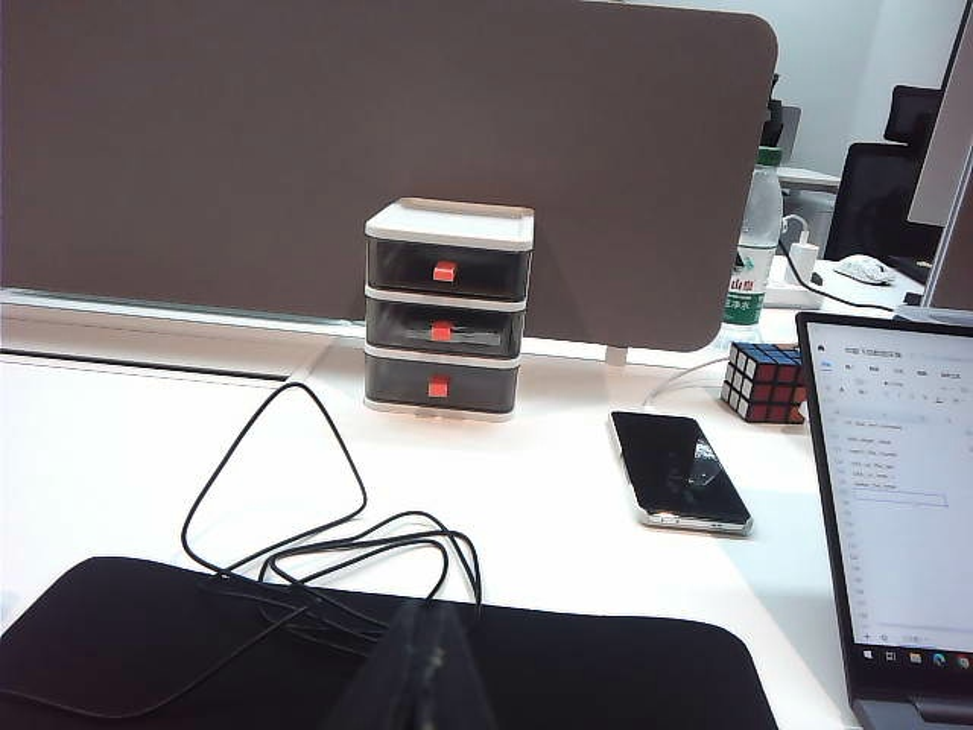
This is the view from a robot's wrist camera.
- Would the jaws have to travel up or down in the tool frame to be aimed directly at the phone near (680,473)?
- Down
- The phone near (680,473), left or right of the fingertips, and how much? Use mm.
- Right 138 mm
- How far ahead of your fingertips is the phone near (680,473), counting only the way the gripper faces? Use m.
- About 0.332 m
